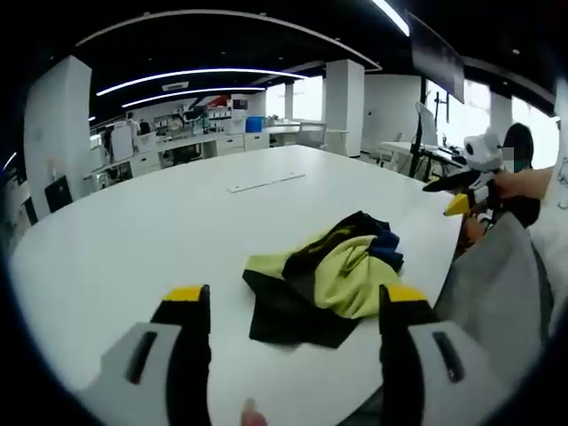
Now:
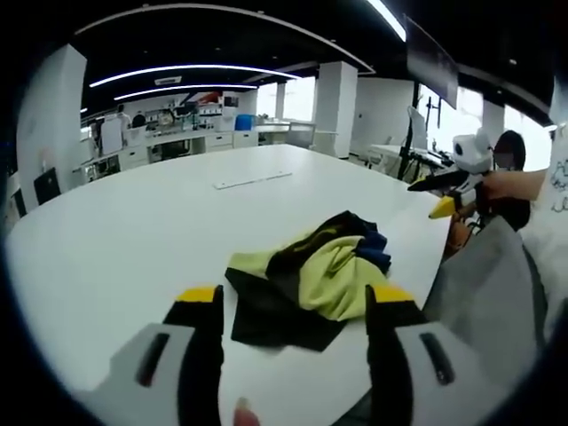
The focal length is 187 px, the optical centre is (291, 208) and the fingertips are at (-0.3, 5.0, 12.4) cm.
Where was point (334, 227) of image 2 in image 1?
[347, 227]
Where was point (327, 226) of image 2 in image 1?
[341, 227]
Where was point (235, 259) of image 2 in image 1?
[252, 261]
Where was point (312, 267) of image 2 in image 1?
[327, 267]
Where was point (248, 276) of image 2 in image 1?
[265, 277]
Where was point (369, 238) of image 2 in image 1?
[382, 237]
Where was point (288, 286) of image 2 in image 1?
[303, 286]
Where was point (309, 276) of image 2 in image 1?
[324, 276]
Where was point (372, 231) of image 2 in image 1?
[385, 230]
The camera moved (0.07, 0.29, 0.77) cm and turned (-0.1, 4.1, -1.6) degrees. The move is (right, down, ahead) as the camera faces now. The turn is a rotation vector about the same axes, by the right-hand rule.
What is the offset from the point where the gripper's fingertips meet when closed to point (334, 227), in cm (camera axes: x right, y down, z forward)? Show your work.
Same point in image 1: (347, 227)
Lens distortion: small
Without the rotation = (347, 227) rotated by (0.1, -4.1, 1.6) degrees = (332, 228)
Shift in x = 332 - 334 = -2 px, too small to triangulate
Depth by eye ≈ 30.0 cm
Right of the camera = (x - centre x) * depth / focal length = (334 - 291) * 30.0 / 187 = 6.9 cm
Down from the camera = (y - centre y) * depth / focal length = (227 - 208) * 30.0 / 187 = 3.0 cm
Offset = (right, down, depth) - fingertips = (6.9, 3.0, 30.0) - (-0.3, 5.0, 12.4) = (7.2, -2.0, 17.6) cm
Between the fingers? no
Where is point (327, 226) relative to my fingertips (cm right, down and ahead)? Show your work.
Same point in image 1: (341, 227)
Lens distortion: small
Without the rotation = (341, 227) rotated by (0.1, -4.1, 1.6) degrees = (326, 228)
Shift in y = 228 - 226 = 2 px, too small to triangulate
Depth by eye ≈ 30.1 cm
Right of the camera = (x - centre x) * depth / focal length = (327 - 291) * 30.1 / 187 = 5.8 cm
Down from the camera = (y - centre y) * depth / focal length = (226 - 208) * 30.1 / 187 = 2.9 cm
Offset = (right, down, depth) - fingertips = (5.8, 2.9, 30.1) - (-0.3, 5.0, 12.4) = (6.1, -2.1, 17.7) cm
Between the fingers? no
